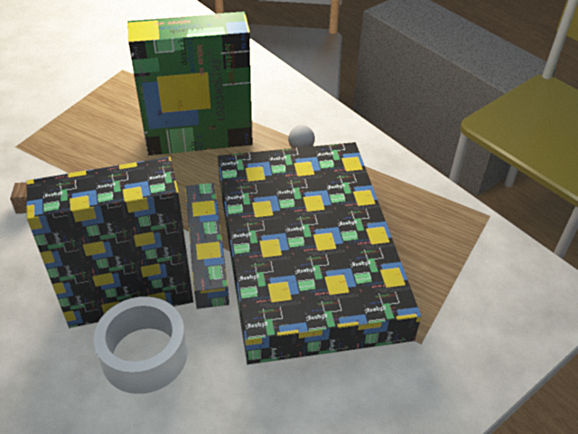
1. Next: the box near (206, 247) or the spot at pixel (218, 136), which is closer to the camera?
The box near (206, 247)
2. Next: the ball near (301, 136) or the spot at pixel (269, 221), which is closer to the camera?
The spot at pixel (269, 221)
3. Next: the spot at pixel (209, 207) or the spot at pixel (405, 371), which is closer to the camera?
The spot at pixel (405, 371)
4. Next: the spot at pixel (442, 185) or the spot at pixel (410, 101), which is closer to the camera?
The spot at pixel (442, 185)
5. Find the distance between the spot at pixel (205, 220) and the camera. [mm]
About 896 mm
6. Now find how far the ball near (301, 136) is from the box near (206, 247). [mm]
About 262 mm
